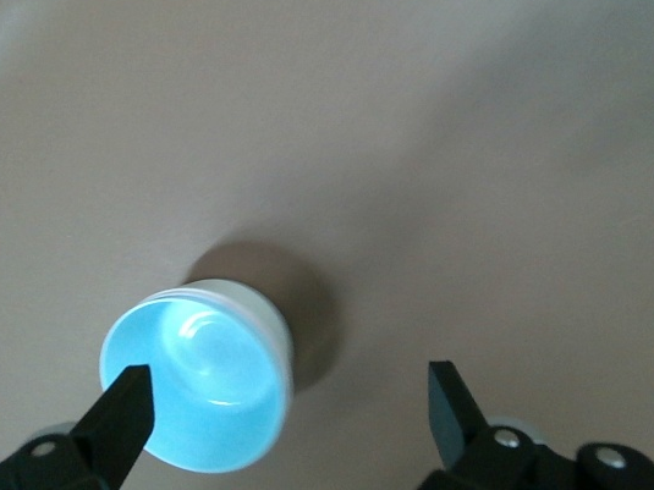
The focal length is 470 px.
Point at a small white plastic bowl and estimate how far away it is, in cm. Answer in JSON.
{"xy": [214, 342], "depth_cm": 30.6}
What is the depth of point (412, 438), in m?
0.325
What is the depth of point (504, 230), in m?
0.282
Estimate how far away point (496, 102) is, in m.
0.266
